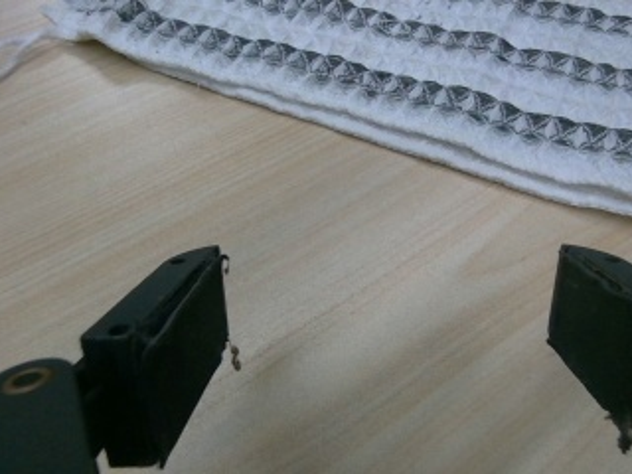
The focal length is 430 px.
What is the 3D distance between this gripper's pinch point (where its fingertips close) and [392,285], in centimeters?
1.9

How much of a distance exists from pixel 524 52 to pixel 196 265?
0.530ft

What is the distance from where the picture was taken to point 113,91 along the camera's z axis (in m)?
0.176

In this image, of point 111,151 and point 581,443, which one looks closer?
point 581,443

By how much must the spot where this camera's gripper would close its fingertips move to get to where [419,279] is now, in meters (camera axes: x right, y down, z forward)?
(0.012, 0.005, 0.017)

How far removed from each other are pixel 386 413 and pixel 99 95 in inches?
6.21

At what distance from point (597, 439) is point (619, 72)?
5.59 inches

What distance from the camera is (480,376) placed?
114mm

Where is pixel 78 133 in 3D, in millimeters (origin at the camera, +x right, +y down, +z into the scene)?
(-87, -38, 166)

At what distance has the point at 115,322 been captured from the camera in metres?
0.067

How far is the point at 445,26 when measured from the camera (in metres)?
0.181

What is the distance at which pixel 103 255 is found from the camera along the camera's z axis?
0.141m

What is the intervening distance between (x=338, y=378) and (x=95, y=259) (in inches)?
3.33

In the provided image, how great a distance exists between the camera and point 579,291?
7.9 cm

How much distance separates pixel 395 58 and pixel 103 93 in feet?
0.384

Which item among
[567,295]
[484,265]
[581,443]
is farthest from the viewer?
[484,265]

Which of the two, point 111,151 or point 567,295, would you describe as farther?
point 111,151

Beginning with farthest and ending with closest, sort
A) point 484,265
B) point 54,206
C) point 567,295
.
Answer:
point 54,206 → point 484,265 → point 567,295

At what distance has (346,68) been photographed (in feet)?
0.562

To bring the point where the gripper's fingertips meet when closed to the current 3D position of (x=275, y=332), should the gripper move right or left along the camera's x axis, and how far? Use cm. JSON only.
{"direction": "left", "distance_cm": 3.2}

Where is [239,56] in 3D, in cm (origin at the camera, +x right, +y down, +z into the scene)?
(-3.1, -7.4, 17.9)

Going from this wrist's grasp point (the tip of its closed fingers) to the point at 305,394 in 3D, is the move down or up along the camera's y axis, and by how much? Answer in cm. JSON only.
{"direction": "down", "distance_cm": 3.5}

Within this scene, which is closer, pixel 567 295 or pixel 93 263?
pixel 567 295

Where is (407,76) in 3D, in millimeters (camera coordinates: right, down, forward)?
(37, -64, 167)

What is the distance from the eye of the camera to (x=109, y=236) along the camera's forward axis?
0.473 ft

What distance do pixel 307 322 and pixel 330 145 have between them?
6.6 centimetres

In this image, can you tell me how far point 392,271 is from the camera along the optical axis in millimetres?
131
